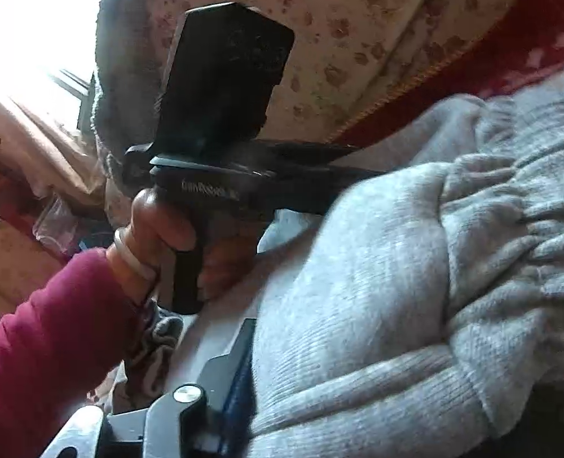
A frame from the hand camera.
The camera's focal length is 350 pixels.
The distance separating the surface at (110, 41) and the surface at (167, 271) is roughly 61 cm.
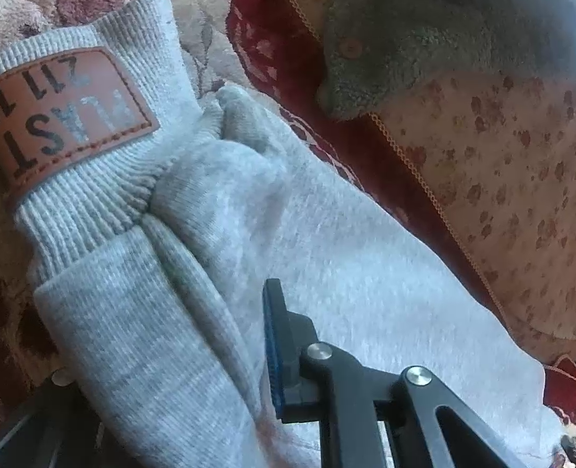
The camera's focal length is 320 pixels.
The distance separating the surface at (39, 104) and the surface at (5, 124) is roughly 1 cm.
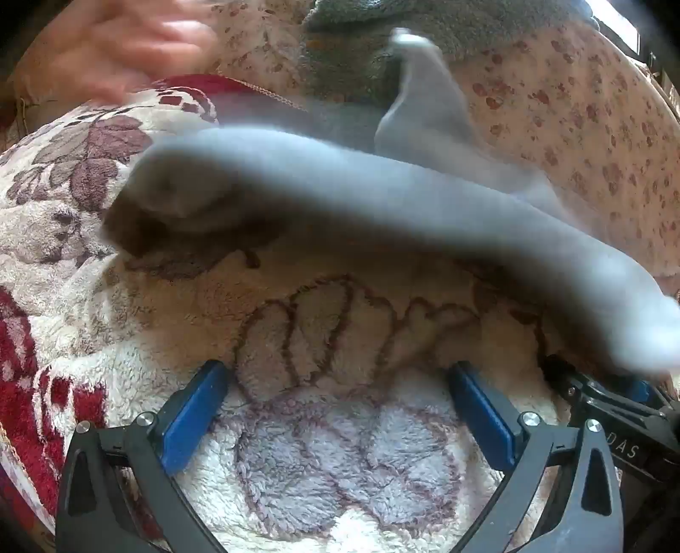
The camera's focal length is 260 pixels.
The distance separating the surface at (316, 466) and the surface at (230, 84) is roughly 47 cm.
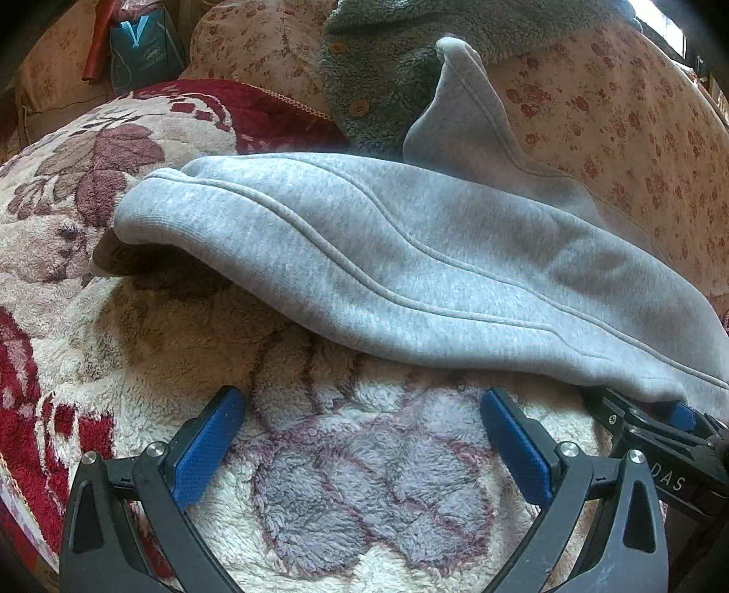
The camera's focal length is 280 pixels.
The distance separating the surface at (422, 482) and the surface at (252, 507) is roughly 6 cm.
